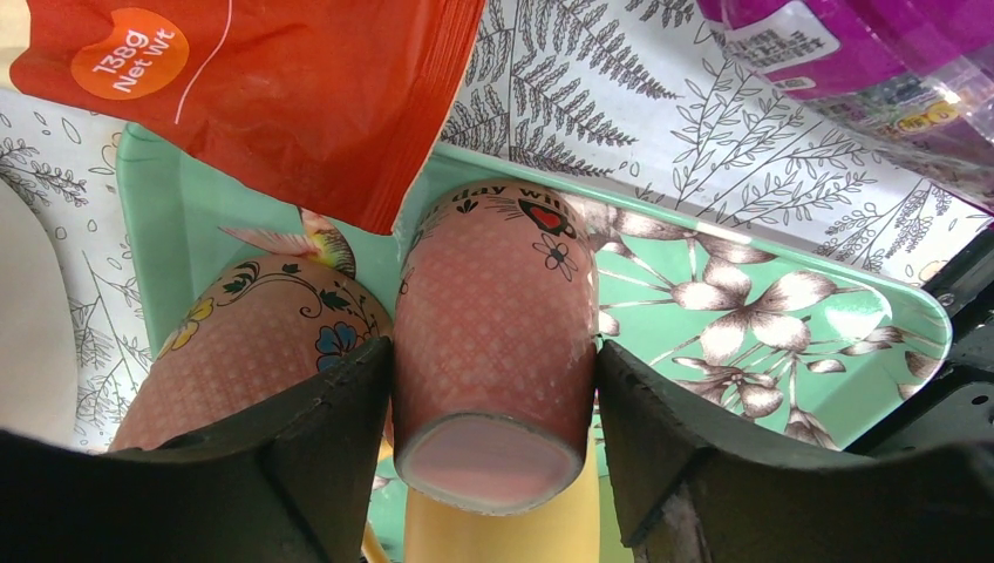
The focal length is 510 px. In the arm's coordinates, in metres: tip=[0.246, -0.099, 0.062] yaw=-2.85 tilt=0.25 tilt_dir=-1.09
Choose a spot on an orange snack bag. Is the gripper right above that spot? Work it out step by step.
Orange snack bag: pixel (298, 90)
Spot straight below the gripper: (491, 350)
Gap right in the image ≈ -0.050 m
Gap up in the image ≈ 0.068 m
Image right, in the arm's axes = (cos(yaw), sin(yaw)) = (cos(-2.85), sin(-2.85)) = (-0.958, -0.287)
Image up, in the arm's axes = (-sin(yaw), cos(yaw)) = (0.287, -0.958)
Move = gap right × image right + gap up × image up = -0.050 × (-0.958, -0.287) + 0.068 × (0.287, -0.958) = (0.067, -0.051) m
New position = tip + move = (0.246, -0.099) + (0.067, -0.051) = (0.313, -0.150) m
Distance to move = √(0.067² + (-0.051)²) = 0.084 m
Lined up (within 0.02 m)? 0.084 ≥ 0.02, so no
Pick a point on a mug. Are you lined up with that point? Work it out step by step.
Mug: pixel (495, 327)
Spot straight below the gripper: (491, 350)
Gap right in the image ≈ 0.002 m
Gap up in the image ≈ 0.021 m
Image right, in the arm's axes = (cos(yaw), sin(yaw)) = (cos(-2.85), sin(-2.85)) = (-0.958, -0.287)
Image up, in the arm's axes = (-sin(yaw), cos(yaw)) = (0.287, -0.958)
Move = gap right × image right + gap up × image up = 0.002 × (-0.958, -0.287) + 0.021 × (0.287, -0.958) = (0.004, -0.021) m
New position = tip + move = (0.246, -0.099) + (0.004, -0.021) = (0.250, -0.120) m
Distance to move = √(0.004² + (-0.021)²) = 0.021 m
Lined up (within 0.02 m)? 0.021 ≥ 0.02, so no
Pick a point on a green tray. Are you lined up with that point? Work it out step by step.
Green tray: pixel (843, 333)
Spot straight below the gripper: (491, 350)
Gap right in the image ≈ 0.142 m
Gap up in the image ≈ -0.034 m (measured parallel to the ground, though from here the point appears above the landing spot)
Image right, in the arm's axes = (cos(yaw), sin(yaw)) = (cos(-2.85), sin(-2.85)) = (-0.958, -0.287)
Image up, in the arm's axes = (-sin(yaw), cos(yaw)) = (0.287, -0.958)
Move = gap right × image right + gap up × image up = 0.142 × (-0.958, -0.287) + (-0.034) × (0.287, -0.958) = (-0.146, -0.008) m
New position = tip + move = (0.246, -0.099) + (-0.146, -0.008) = (0.100, -0.107) m
Distance to move = √((-0.146)² + (-0.008)²) = 0.146 m
Lined up (within 0.02 m)? 0.146 ≥ 0.02, so no
